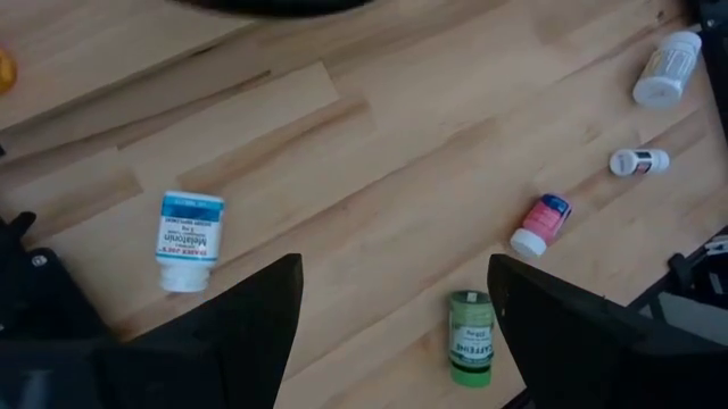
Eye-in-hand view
Prompt: The blue-labelled bottle at (191, 238) sideways from the fingers: how far?
Response: The left/right displacement of the blue-labelled bottle at (191, 238) relative to the tool tip is 16 cm to the left.

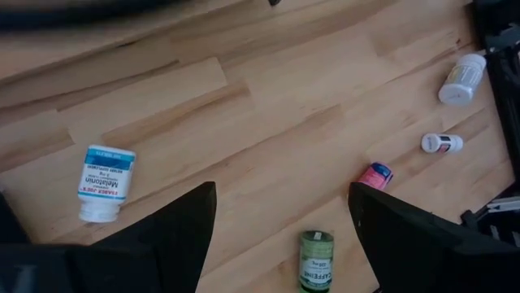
Prompt: The blue-labelled bottle at (103, 183) sideways from the fingers: how far?
Response: The left/right displacement of the blue-labelled bottle at (103, 183) relative to the tool tip is 19 cm to the left.

